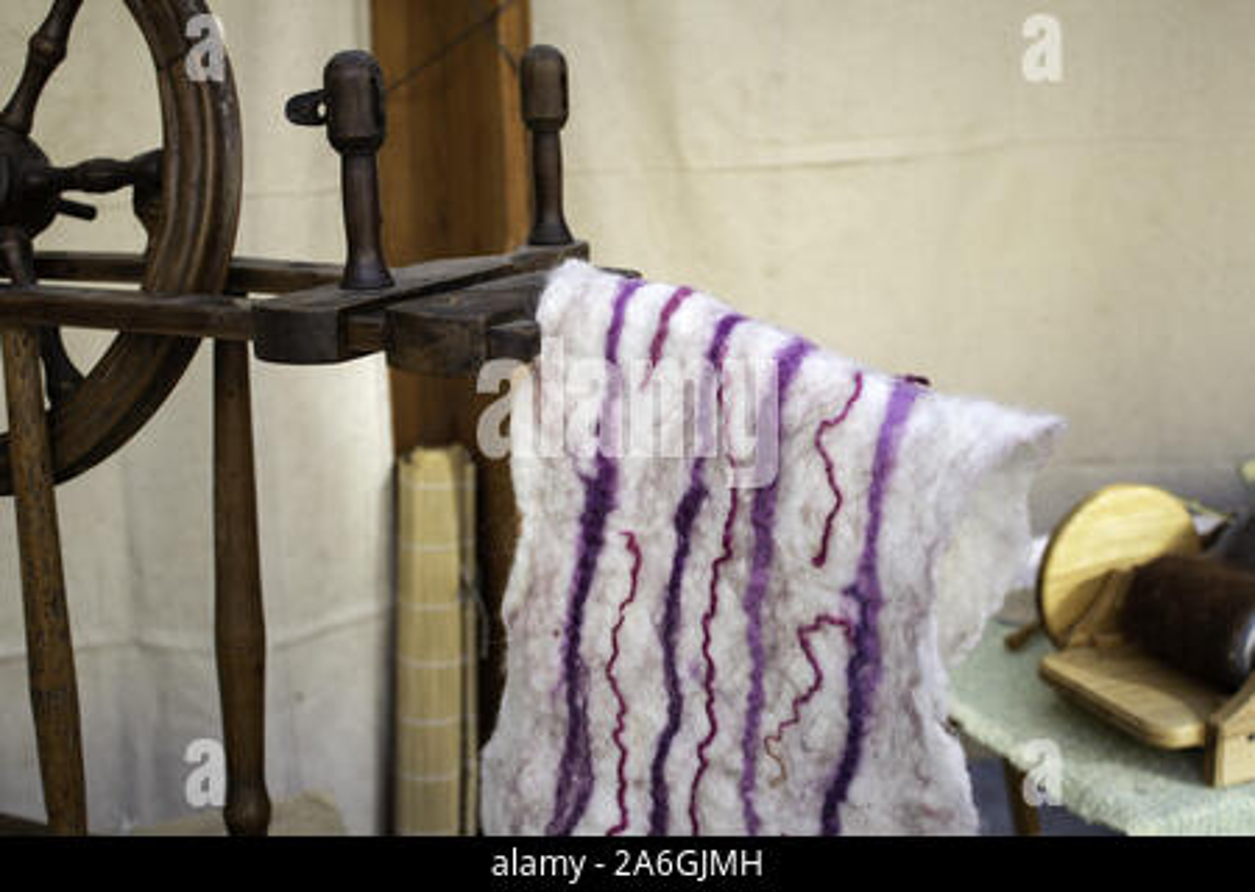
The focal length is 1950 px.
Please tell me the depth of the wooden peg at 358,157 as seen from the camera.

1.47 m

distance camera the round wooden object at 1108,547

2.44 m

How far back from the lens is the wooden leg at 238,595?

1.76 m

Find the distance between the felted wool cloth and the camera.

1.38 m

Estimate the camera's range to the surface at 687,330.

1.36 m

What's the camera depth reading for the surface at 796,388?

1.32 m

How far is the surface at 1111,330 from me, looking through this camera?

3.01 m

